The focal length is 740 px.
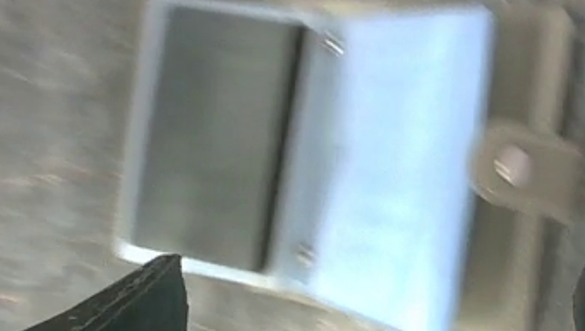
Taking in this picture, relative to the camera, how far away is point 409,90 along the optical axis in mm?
217

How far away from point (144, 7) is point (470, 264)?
0.16 meters

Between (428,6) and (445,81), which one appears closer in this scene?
(445,81)

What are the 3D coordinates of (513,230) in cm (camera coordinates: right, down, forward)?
(7.0, 2.1, 22.7)

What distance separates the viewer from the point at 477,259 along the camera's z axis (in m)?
0.23

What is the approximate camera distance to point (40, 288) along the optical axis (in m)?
0.31

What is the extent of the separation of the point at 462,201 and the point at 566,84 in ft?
0.18

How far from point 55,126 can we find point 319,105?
12.2cm

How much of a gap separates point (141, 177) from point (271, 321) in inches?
2.68

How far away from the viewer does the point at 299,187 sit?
249 millimetres

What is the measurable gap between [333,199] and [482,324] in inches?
2.46

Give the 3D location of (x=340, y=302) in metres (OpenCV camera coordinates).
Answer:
(0.016, 0.043, 0.233)

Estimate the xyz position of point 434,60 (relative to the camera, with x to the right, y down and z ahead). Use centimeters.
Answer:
(4.1, -3.0, 20.9)

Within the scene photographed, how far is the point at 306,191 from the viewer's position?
24.9 centimetres

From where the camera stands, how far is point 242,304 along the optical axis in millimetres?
270

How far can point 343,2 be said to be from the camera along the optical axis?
0.26m

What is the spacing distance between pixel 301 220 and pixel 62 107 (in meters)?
0.12

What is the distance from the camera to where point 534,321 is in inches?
8.75

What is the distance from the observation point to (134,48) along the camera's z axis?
296 mm
